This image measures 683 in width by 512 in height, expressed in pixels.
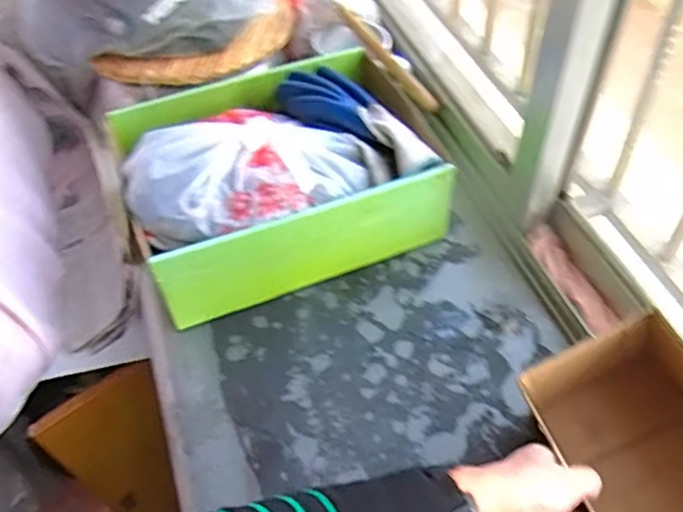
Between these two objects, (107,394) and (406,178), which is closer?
(406,178)

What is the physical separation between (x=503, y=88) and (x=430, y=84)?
8.72 inches

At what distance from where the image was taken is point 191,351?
0.702 metres

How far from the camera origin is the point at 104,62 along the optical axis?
86.1 centimetres

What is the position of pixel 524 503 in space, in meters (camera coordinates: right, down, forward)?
(0.127, 0.172, 0.434)

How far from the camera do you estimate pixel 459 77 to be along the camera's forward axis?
39.04 inches

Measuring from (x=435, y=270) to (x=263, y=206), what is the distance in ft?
0.768

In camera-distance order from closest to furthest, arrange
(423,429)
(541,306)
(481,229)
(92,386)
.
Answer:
(423,429)
(541,306)
(481,229)
(92,386)

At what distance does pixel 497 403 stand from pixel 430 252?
0.685ft

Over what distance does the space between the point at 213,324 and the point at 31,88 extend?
1.957ft

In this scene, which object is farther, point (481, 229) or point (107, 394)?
point (107, 394)

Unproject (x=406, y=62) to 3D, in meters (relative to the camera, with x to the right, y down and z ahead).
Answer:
(0.095, -0.281, 0.916)

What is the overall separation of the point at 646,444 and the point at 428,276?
0.973 ft

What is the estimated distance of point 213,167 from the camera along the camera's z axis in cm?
65.8

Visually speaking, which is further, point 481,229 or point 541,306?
point 481,229

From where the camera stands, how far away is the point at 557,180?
681 millimetres

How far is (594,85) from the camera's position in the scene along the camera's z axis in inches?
23.48

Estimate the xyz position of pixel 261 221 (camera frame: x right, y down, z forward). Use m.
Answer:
(-0.080, -0.034, 0.645)

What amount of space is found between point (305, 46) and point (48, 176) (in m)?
0.498

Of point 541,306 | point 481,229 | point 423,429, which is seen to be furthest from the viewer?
point 481,229

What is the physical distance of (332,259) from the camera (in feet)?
2.419

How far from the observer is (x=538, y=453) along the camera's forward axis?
0.505 m

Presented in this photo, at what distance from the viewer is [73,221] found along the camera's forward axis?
1.017m
